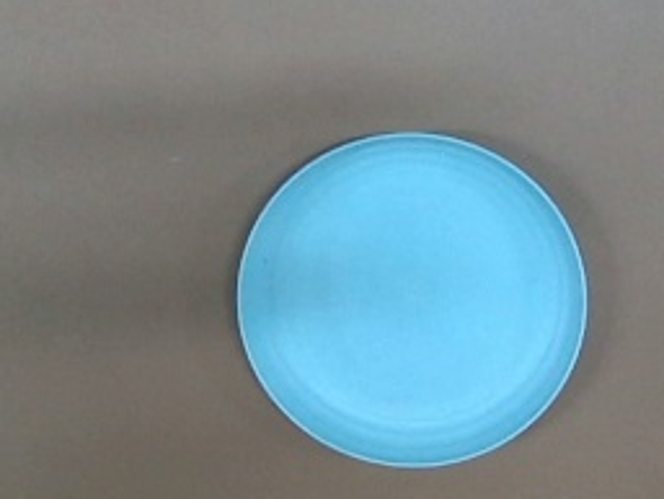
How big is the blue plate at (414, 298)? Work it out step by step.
Physical size ≈ 20.5 cm
Edges: (236, 299), (587, 299)
Apparent size = 587 - 236 = 351 px
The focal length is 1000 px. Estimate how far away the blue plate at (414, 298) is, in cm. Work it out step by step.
Depth = focal length * physical size / apparent size = 1000 * 20.5 / 351 = 58.4 cm
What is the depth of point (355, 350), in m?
0.603
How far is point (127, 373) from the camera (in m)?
0.612
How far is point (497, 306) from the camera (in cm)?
59.5
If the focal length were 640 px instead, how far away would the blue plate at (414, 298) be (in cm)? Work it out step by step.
Depth = focal length * physical size / apparent size = 640 * 20.5 / 351 = 37.4 cm
